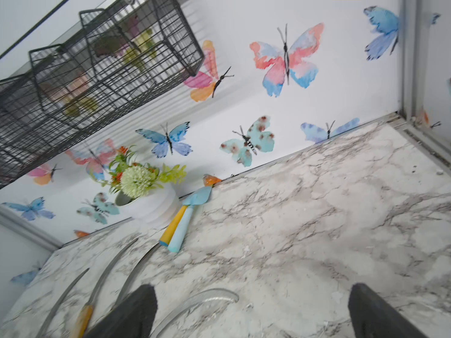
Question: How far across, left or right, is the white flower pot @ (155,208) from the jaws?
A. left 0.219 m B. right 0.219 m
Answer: A

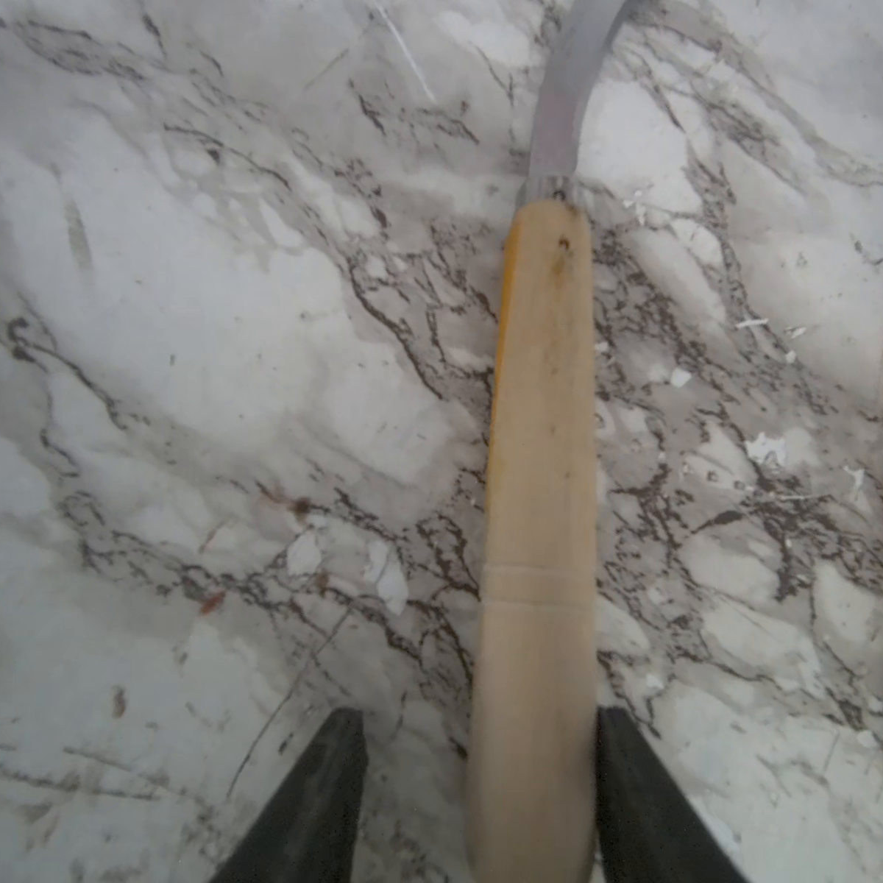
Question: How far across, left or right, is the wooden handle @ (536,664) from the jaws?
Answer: right 0.012 m

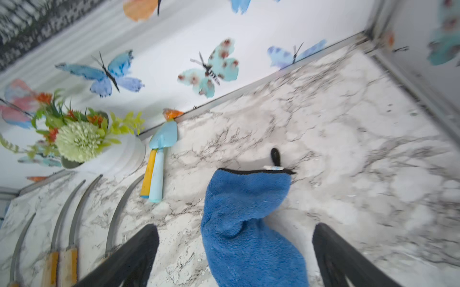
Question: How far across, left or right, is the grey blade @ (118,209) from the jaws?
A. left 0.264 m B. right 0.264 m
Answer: A

